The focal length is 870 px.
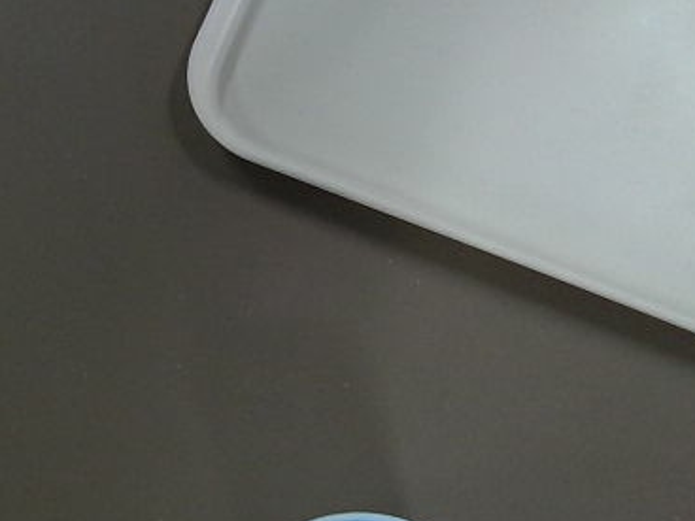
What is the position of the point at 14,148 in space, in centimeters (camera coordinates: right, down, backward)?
(-12.5, -4.2, -31.8)

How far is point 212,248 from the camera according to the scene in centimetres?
31.6

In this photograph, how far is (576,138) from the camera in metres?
0.332

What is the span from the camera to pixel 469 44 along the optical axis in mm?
336

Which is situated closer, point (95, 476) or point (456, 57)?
point (95, 476)

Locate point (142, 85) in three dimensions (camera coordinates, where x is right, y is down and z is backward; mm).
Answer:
(-78, -66, -326)

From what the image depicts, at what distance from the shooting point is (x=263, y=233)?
0.318 m

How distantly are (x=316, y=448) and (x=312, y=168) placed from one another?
0.101m

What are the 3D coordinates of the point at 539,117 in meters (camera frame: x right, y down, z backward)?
(0.071, -0.053, -0.332)

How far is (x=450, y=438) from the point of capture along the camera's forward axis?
1.011ft

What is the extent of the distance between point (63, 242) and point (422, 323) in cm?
13.4

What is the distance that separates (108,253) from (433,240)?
0.119m

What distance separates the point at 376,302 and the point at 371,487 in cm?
6.4

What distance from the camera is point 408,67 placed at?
333mm

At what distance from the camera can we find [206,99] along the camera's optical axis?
0.321 metres

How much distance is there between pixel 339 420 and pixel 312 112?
0.374 ft

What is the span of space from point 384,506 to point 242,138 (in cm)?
14.1

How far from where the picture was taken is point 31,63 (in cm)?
32.5

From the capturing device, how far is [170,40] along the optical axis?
12.99 inches

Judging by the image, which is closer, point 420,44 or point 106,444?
point 106,444

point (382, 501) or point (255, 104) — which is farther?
point (255, 104)
